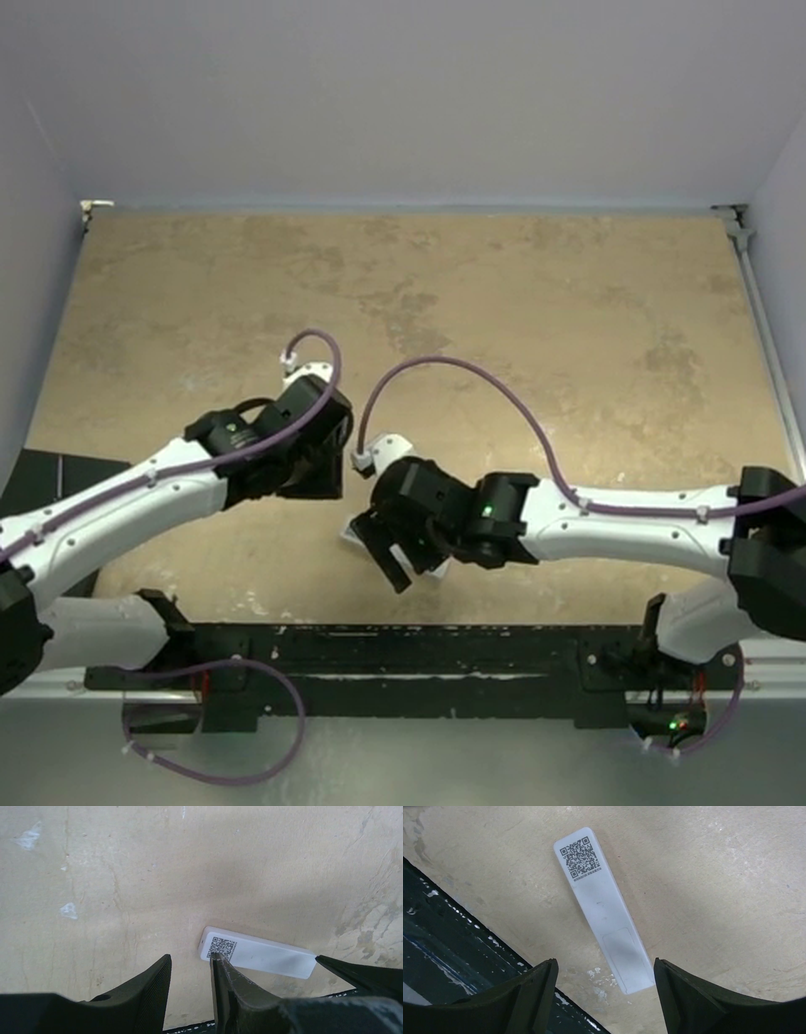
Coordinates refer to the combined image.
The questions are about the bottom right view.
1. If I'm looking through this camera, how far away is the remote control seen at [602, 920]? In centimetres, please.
17.7 cm
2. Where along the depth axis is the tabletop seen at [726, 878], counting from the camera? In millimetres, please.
181 mm
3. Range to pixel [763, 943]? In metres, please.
0.192 m
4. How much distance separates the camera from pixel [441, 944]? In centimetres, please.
21.4 cm
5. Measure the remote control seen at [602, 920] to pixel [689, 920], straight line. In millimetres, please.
82 mm
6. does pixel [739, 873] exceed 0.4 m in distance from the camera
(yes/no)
no
